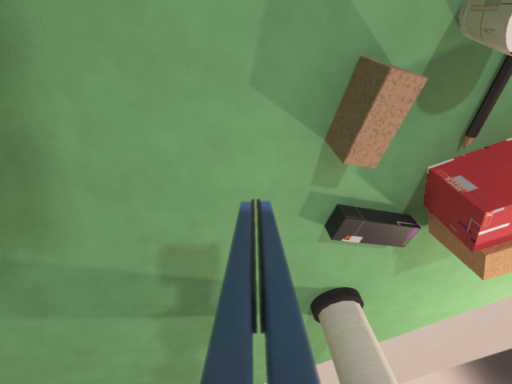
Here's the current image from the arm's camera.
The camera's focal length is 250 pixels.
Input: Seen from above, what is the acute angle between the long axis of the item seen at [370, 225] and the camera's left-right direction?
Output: 16°
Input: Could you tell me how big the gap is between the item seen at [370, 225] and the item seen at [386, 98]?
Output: 3.1 inches
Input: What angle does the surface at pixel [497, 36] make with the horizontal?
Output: 84°
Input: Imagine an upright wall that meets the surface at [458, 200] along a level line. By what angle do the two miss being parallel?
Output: 0°
